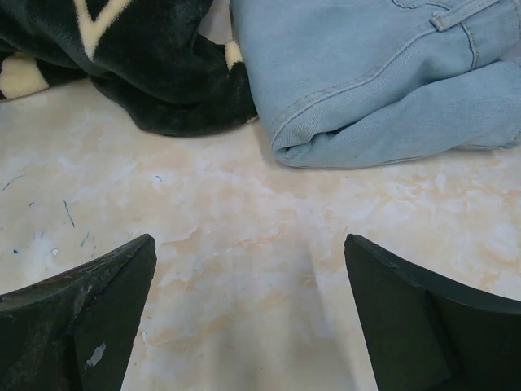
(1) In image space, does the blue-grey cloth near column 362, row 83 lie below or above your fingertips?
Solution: above
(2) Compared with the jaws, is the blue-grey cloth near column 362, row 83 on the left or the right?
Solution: right
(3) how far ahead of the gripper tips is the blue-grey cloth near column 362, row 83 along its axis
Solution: 12.8 centimetres
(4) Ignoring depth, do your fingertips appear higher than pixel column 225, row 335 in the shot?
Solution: yes
